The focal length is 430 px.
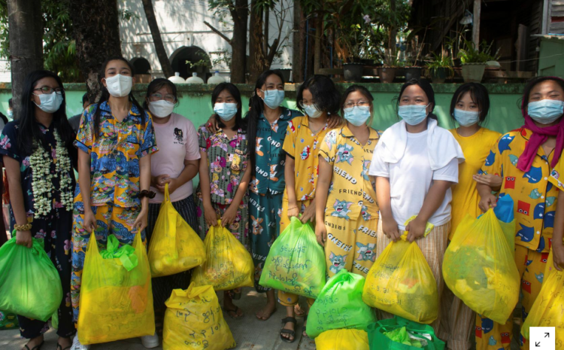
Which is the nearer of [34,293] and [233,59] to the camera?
[34,293]

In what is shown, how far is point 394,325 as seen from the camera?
250 centimetres

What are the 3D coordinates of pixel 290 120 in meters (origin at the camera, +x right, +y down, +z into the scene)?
(0.07, -0.42, 3.33)

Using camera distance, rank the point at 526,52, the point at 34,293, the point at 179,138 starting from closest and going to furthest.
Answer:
the point at 34,293, the point at 179,138, the point at 526,52

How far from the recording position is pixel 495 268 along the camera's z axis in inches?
93.7

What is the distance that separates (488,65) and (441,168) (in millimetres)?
2606

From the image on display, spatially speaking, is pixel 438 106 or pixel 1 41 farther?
pixel 1 41

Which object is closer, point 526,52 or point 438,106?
point 438,106

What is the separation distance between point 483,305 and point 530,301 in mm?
476

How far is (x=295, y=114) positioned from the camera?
344 centimetres

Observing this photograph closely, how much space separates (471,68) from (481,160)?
5.90 ft

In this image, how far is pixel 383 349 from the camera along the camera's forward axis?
2.31m

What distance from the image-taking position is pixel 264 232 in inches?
135

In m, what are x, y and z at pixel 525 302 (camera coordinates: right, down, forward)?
(1.51, 0.79, 2.67)

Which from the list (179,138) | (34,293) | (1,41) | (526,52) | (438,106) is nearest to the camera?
(34,293)

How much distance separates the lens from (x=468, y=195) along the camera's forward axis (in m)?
2.84

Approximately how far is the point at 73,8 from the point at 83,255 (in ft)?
6.90

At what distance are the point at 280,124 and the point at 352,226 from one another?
1011 mm

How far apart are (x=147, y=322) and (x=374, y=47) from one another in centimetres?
441

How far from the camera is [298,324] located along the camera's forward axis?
3.44 metres

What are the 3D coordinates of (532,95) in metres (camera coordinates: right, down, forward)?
(1.49, -0.47, 2.57)

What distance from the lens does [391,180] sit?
271cm

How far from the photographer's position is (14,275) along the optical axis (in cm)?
273
